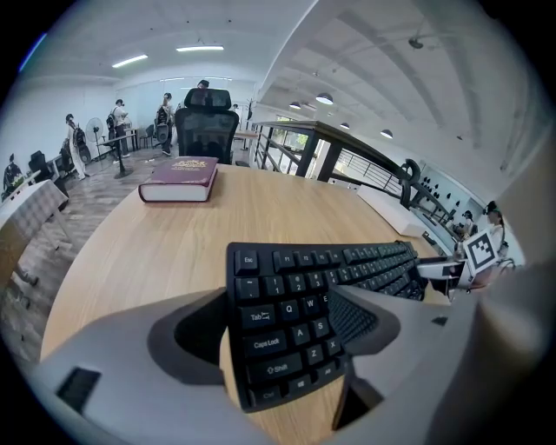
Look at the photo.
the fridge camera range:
not visible
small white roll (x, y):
not in this picture
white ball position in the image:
white ball not found
the book depth (from camera):
23.4 cm
